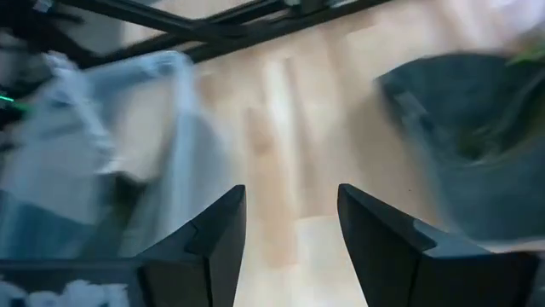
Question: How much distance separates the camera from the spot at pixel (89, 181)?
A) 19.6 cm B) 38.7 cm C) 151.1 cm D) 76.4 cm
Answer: B

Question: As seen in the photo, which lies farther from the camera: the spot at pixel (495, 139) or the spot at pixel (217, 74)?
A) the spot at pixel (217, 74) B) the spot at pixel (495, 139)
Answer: A

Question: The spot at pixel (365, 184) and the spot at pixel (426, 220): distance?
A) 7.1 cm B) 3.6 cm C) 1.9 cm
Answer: A

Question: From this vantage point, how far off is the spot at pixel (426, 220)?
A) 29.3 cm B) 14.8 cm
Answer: A

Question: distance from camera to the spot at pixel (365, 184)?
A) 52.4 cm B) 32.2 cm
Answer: B

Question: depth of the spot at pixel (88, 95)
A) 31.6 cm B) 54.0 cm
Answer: A

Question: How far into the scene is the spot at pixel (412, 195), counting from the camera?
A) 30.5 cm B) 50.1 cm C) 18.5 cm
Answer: A

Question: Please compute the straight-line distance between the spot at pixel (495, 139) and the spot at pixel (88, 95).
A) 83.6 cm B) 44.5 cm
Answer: B

